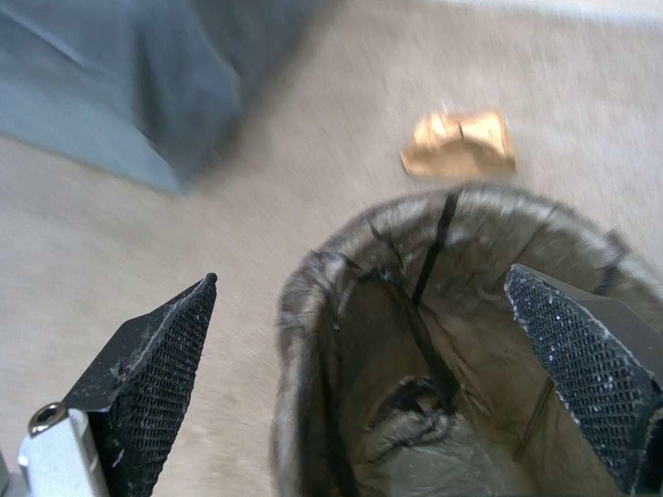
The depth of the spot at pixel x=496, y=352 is 0.360 meters.
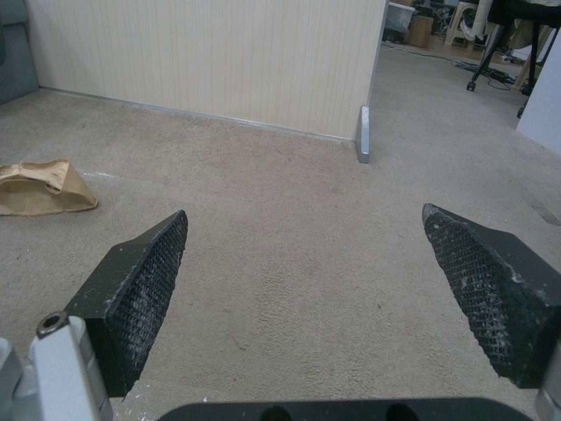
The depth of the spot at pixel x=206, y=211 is 0.690 meters.
